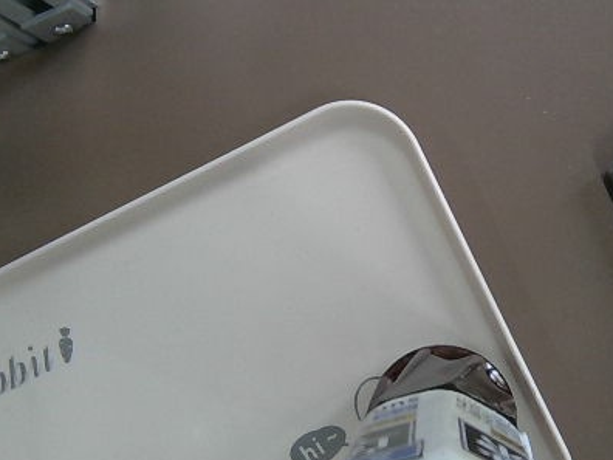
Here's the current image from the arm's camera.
Is pixel (x=109, y=253) at less than 20 inches from the camera? Write 1 for yes and 0 for no.
=> 1
Distance of pixel (x=135, y=211) from the lens?
=> 13.7 inches
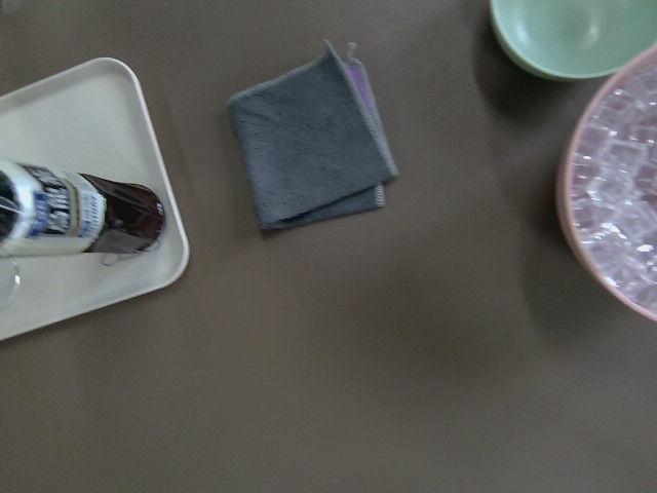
Is pixel (x=265, y=144) at less than 30 inches from the camera? Write 1 for yes and 0 for no.
=> 1
Distance of pixel (x=94, y=49) from the lens?
=> 17.6 inches
